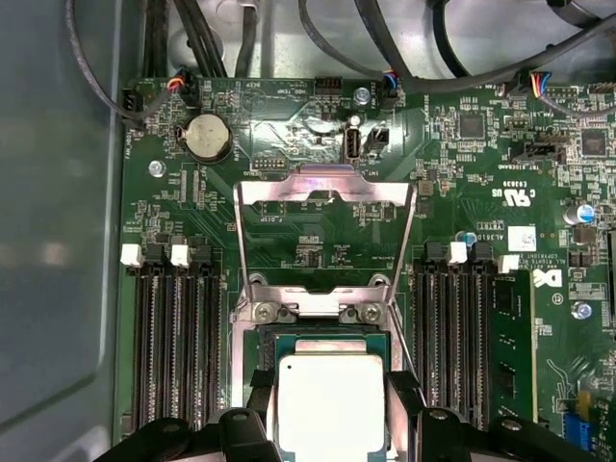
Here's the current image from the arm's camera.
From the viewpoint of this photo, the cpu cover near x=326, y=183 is 4.9 in away.
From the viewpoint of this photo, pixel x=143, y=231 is 6.8 in away.
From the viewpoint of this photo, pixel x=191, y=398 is 6.6 in away.
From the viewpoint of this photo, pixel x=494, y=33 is 7.7 in away.
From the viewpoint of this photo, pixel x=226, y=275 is 6.8 in away.
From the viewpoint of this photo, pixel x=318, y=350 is 6.0 in away.
